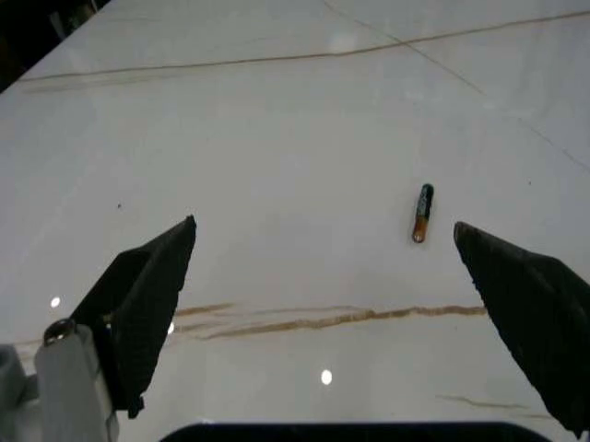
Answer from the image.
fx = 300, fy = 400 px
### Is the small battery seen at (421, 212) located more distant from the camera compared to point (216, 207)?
No

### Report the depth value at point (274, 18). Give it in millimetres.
Approx. 504 mm

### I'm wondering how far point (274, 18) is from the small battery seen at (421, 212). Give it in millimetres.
Approx. 386 mm

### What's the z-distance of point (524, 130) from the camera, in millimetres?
Approx. 288 mm

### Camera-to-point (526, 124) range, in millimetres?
Approx. 291 mm

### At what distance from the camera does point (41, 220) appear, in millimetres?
Approx. 340 mm

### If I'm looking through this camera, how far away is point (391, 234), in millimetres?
Approx. 253 mm

